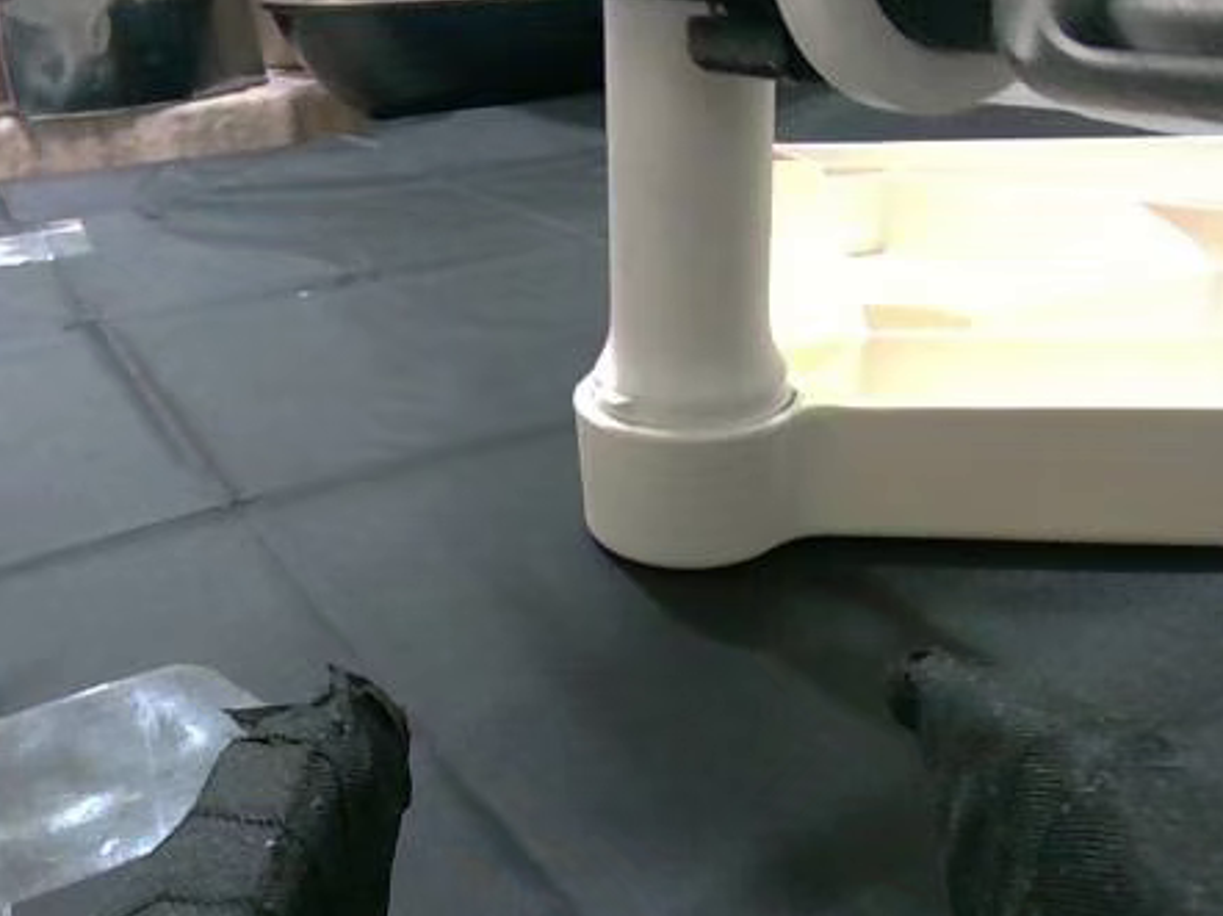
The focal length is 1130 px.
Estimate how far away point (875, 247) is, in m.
0.418
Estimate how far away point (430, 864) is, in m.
0.192
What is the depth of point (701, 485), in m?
0.256
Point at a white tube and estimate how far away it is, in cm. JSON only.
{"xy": [693, 363], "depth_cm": 24.9}
